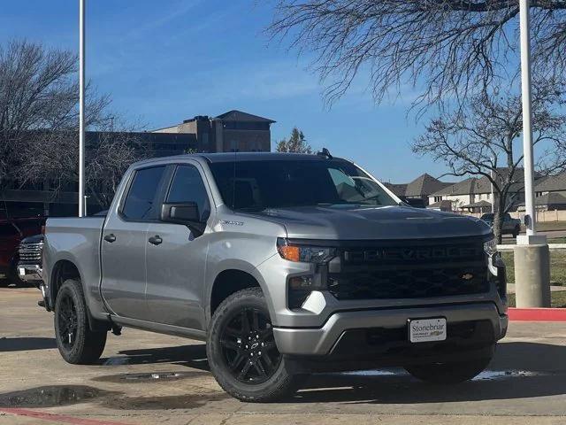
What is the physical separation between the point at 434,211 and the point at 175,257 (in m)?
2.16

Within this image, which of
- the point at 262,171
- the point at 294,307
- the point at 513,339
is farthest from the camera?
the point at 513,339

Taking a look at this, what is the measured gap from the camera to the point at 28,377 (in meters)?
8.16

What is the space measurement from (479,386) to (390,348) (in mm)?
1462

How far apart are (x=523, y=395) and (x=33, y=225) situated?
1750 centimetres

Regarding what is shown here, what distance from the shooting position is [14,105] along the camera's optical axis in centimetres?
3781

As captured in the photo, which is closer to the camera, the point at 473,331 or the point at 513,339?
the point at 473,331

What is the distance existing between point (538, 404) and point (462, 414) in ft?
2.26

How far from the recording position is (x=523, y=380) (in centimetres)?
754

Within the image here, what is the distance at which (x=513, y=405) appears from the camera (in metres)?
6.43

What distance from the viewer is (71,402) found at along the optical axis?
23.0 feet

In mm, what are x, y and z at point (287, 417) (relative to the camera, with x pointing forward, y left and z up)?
(6195, -34, -1425)

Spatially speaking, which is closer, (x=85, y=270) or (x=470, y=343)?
(x=470, y=343)

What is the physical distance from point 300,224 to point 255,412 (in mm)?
1381

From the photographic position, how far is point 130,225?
26.7ft

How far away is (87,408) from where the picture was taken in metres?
6.74

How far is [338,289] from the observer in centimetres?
615

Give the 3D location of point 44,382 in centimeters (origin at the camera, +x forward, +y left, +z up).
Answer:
(791, 212, -151)

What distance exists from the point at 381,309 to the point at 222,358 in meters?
1.31

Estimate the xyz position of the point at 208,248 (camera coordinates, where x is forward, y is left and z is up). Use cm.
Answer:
(699, 59, -28)

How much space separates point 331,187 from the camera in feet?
25.7

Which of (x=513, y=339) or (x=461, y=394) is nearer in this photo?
(x=461, y=394)

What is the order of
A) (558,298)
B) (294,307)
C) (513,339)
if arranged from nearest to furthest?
(294,307), (513,339), (558,298)
